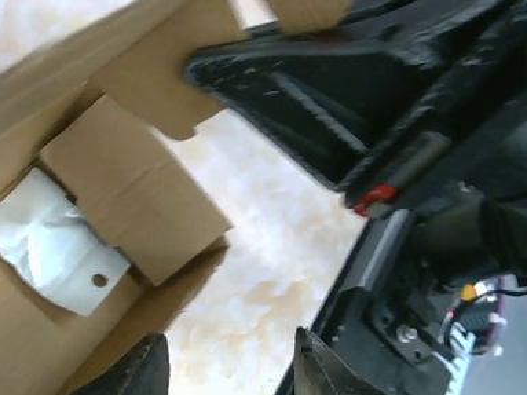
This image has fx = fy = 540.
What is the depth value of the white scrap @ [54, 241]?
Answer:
25.9 centimeters
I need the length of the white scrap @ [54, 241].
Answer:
6.7 centimeters
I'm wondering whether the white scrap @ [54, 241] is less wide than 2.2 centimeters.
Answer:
no
